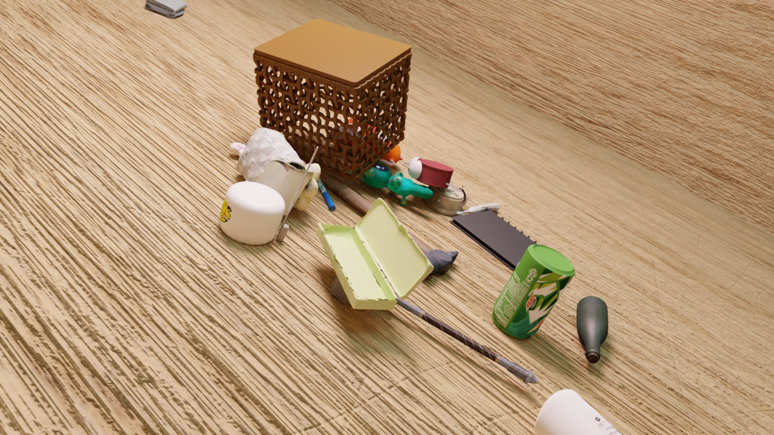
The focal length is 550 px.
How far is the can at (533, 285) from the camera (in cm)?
91.5
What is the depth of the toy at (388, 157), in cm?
134.2
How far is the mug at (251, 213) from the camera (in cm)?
88.8
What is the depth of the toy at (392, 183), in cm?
120.6
